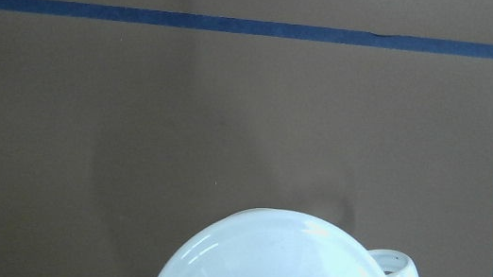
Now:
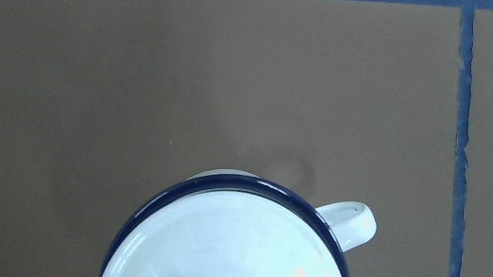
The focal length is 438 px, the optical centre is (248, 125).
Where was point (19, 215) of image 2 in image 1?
[66, 244]
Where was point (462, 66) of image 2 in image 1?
out of view
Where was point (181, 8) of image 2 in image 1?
[232, 51]
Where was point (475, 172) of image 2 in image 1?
out of view
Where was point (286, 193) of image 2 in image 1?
moved
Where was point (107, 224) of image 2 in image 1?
[149, 258]
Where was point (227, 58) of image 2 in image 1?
[274, 101]
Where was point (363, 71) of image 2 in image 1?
[409, 120]
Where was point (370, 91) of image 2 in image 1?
[416, 141]
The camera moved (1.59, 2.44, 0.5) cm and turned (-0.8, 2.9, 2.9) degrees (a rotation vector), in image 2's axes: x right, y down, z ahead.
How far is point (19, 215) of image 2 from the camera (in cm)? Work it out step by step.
Match in image 1: (66, 244)
Lens distortion: small
Corrected for the turn = (66, 244) rotated by (0.8, -2.9, -2.9) degrees = (46, 250)
Shift in y = 250 - 215 = 35 px
Pixels from centre = 250 - 125 = 125 px
Depth = (focal length * move down - pixels from centre * move ahead) / shift = (438 * 2.44 - 125 * 0.5) / 35 = (1068.72 - 62.5) / 35 = 1006.22 / 35 = 28.7 cm
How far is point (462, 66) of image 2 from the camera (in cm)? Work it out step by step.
Match in image 1: out of view, so can't triangulate
Depth by eye ≈ 30.4 cm
